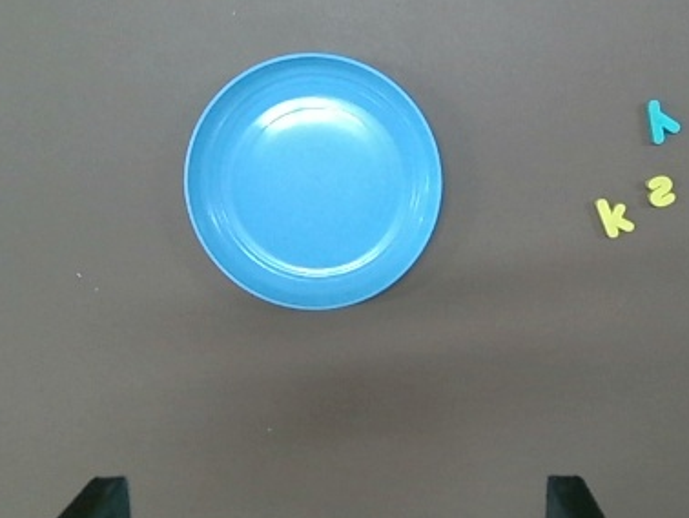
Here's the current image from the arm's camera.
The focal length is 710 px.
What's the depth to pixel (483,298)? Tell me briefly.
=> The depth of pixel (483,298) is 57.7 centimetres.
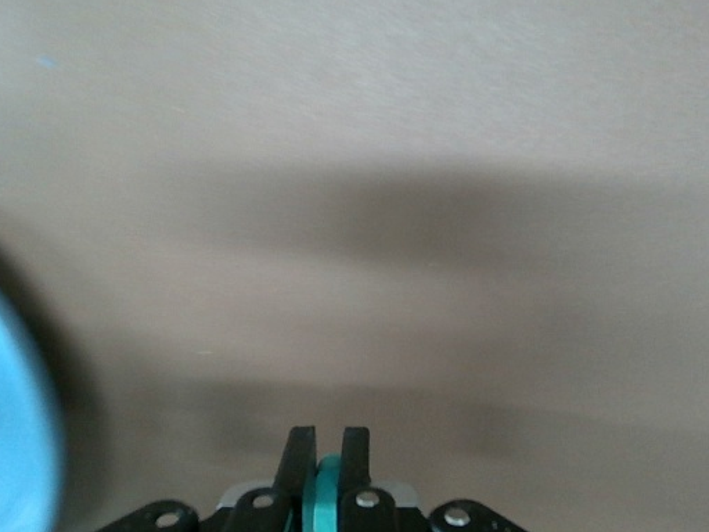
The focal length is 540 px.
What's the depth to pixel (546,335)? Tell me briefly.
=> The depth of pixel (546,335) is 18.8 centimetres.
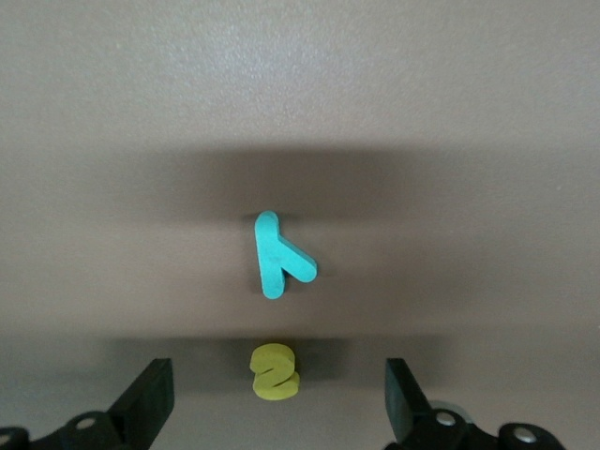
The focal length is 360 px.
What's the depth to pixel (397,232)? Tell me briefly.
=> The depth of pixel (397,232) is 14.9 centimetres.
